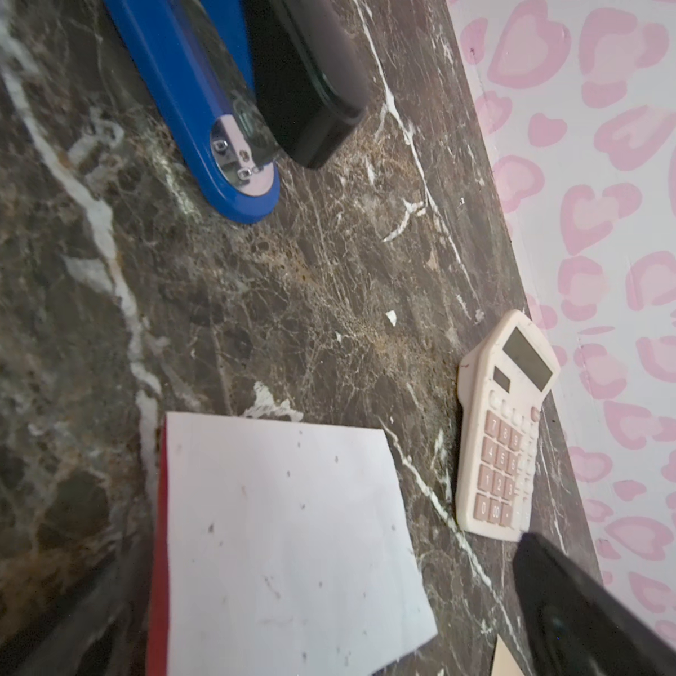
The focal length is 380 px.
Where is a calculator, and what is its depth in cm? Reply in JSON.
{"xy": [508, 369], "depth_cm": 28.2}
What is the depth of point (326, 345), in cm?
17.8
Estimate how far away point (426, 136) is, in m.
0.299
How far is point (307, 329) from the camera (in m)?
0.170
